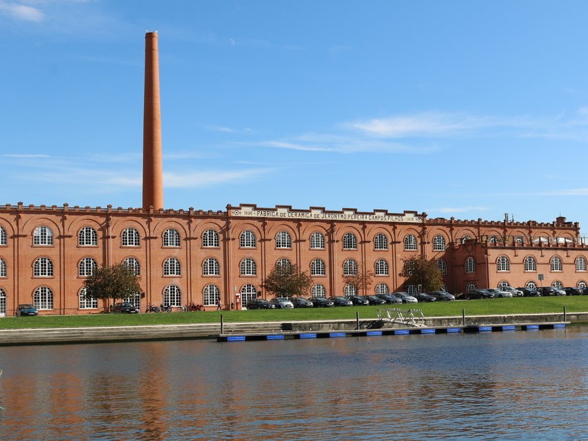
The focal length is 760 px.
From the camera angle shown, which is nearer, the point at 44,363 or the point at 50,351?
the point at 44,363

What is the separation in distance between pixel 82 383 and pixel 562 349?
86.0ft

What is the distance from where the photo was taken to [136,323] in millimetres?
59830

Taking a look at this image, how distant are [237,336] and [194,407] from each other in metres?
27.2

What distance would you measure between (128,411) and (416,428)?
9.44 meters

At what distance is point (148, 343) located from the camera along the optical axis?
51.3m

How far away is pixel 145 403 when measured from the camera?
1027 inches

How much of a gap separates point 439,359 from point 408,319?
23052 millimetres

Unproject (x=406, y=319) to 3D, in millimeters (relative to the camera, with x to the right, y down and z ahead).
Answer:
(9049, 7913, 61177)

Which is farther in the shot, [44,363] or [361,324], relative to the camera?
[361,324]

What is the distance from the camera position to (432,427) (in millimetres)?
21442

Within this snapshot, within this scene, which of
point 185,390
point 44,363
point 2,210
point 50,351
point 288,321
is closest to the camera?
point 185,390

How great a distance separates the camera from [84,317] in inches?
2414

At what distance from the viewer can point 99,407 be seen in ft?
83.6

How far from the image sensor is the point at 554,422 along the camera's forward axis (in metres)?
22.0

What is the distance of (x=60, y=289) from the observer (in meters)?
74.9

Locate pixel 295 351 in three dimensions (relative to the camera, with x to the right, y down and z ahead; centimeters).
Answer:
(11, 758, 4413)

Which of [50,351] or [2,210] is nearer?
[50,351]

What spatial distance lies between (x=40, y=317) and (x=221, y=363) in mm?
28853

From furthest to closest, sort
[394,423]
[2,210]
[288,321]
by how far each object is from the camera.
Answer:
[2,210] → [288,321] → [394,423]

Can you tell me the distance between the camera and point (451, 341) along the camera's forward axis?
49123mm

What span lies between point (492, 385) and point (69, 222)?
56.1m

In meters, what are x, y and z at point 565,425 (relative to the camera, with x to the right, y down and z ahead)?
(7.66, 5.78, 21.62)
